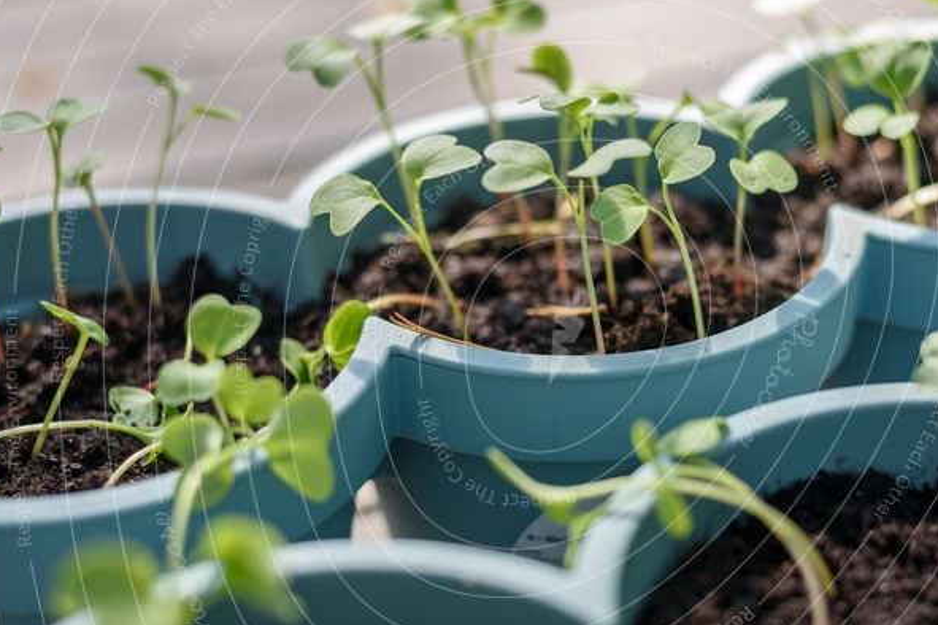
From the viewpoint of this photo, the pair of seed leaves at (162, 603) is 34.0 cm away.
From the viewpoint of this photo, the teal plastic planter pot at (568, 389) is 42.9 cm away.
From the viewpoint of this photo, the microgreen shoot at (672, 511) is 38.3 cm away.
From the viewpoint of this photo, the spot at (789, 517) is 41.1 cm away.
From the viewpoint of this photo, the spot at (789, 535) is 39.9 cm away.
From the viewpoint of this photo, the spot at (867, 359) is 47.1 cm away.
